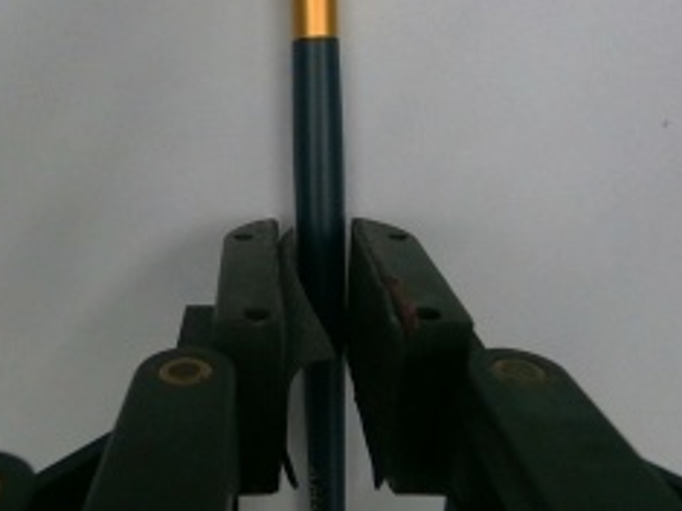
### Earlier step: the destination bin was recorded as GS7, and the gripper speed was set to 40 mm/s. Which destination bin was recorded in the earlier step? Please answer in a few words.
Bin GS7

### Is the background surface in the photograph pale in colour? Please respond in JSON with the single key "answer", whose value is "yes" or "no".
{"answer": "yes"}

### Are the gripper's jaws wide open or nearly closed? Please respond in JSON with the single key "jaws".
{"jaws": "nearly closed"}

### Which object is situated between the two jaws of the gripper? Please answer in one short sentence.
A slender, dark rod with a gold-coloured section is between the two jaws.

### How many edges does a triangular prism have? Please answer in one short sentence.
A triangular prism has nine edges.

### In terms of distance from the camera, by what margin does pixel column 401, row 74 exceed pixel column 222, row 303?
Roughly 1.3 inches

